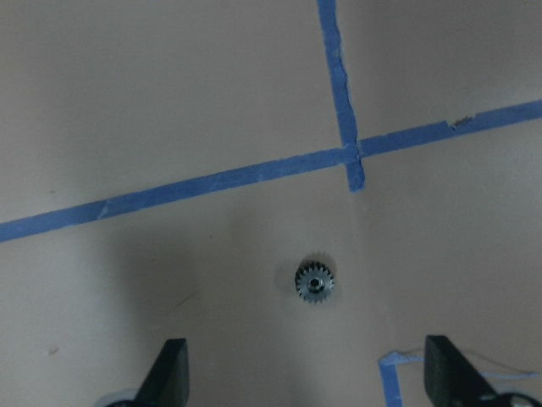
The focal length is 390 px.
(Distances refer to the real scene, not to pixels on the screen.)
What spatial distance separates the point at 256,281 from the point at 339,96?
113 millimetres

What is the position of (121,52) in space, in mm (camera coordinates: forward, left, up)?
(203, 78, 79)

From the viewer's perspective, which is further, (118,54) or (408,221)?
(408,221)

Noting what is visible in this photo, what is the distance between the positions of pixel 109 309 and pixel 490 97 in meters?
0.24

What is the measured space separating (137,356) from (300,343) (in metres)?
0.10

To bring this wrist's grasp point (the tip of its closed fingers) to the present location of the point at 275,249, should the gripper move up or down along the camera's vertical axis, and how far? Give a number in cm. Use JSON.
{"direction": "up", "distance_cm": 3.2}

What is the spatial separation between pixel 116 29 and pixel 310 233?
0.15m

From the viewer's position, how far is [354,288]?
230 millimetres

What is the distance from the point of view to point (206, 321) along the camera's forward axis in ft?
0.75

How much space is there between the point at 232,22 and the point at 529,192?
0.19 meters

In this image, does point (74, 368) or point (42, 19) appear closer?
point (42, 19)

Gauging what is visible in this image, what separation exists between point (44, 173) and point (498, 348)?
28.3 cm

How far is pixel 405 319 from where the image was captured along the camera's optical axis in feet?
0.77

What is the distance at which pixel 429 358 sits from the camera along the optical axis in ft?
0.46

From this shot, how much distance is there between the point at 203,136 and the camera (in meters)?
0.21

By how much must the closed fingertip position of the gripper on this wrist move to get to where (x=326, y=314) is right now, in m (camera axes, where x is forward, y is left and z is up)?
(0.071, -0.019, -0.007)

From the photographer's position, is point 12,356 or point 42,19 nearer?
point 42,19

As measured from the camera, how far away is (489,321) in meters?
0.24

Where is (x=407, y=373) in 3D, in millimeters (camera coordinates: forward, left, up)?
(240, -82, -103)

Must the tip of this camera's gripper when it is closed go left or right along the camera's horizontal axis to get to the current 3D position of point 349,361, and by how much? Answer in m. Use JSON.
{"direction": "right", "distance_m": 0.033}

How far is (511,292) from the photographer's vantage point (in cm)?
23.4

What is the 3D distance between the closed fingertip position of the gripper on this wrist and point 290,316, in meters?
0.07

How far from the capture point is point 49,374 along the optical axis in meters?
0.23

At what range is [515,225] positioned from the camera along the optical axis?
22.8 centimetres

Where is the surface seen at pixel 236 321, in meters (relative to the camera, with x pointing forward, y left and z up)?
(0.230, 0.021, -0.068)
